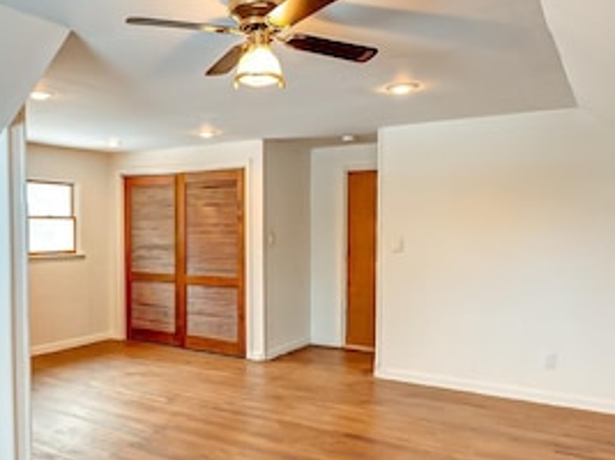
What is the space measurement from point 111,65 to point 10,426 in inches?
76.1

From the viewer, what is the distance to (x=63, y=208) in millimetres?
5973

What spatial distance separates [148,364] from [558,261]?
3.61 meters

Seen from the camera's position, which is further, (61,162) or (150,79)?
(61,162)

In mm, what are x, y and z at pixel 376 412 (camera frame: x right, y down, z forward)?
(456, 1323, 4216)

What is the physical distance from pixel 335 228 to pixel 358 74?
126 inches

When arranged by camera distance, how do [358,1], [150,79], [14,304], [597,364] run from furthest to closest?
[597,364], [150,79], [14,304], [358,1]

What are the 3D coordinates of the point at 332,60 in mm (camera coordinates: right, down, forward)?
(96, -852, 3026)

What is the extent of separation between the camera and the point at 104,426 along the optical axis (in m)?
3.68

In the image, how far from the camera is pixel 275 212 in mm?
5853

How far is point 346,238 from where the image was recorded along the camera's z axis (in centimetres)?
636

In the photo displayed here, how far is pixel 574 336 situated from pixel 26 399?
3.76 meters

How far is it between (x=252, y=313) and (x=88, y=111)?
2623mm

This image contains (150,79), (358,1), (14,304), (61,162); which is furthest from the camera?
(61,162)

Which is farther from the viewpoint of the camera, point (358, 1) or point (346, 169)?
point (346, 169)

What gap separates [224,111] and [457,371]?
9.13 feet

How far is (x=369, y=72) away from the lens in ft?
10.7

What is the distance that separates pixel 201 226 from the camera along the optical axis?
597 centimetres

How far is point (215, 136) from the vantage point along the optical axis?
545 cm

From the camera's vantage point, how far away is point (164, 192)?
6.17 metres

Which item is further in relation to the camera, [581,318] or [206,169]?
[206,169]

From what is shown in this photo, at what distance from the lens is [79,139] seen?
5.28 metres

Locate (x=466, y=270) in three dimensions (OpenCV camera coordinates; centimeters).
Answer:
(121, 33, 482)
